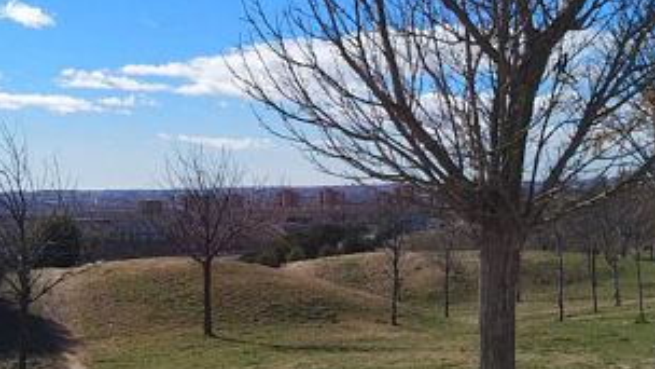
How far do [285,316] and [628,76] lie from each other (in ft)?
83.7

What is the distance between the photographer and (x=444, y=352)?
22.0 m

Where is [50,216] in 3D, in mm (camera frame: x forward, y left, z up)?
(27127, 7197, -848)

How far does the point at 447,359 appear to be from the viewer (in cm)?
2014

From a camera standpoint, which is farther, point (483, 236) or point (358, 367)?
point (358, 367)

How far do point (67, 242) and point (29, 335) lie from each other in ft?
33.9

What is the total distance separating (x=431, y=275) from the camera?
1890 inches

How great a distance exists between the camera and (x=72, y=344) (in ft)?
91.4

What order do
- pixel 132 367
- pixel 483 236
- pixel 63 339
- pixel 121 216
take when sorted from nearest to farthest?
pixel 483 236 < pixel 132 367 < pixel 63 339 < pixel 121 216

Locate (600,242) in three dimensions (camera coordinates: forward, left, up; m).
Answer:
(43.05, -10.72, -2.26)

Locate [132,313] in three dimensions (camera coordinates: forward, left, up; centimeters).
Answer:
(3145, 582, -384)

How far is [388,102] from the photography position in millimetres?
6544

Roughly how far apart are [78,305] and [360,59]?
1074 inches

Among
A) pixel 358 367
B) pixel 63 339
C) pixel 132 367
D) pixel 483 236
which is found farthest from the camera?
pixel 63 339

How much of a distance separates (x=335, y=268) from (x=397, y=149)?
40212mm

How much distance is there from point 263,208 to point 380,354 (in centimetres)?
3153

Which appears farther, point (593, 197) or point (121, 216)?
point (121, 216)

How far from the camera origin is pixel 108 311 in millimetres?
31559

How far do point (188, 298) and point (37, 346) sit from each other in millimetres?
6650

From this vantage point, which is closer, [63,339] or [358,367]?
[358,367]

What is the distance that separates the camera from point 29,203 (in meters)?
22.7

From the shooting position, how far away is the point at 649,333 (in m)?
22.9

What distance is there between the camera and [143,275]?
35.0 meters
